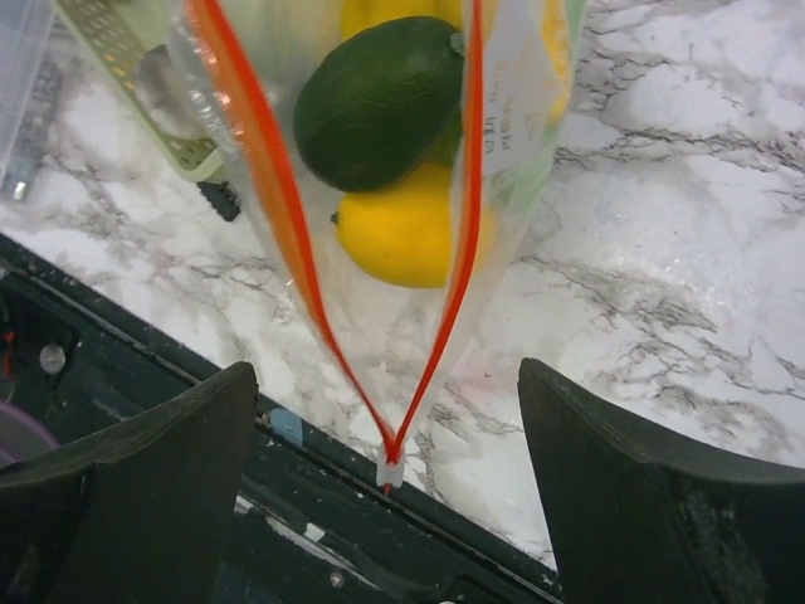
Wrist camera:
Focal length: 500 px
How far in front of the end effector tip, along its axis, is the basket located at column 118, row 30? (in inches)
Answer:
14.2
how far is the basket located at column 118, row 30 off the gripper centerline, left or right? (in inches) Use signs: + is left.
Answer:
+9.1
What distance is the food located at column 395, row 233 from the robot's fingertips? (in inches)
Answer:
3.9
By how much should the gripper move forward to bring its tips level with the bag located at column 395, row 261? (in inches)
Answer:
3.5
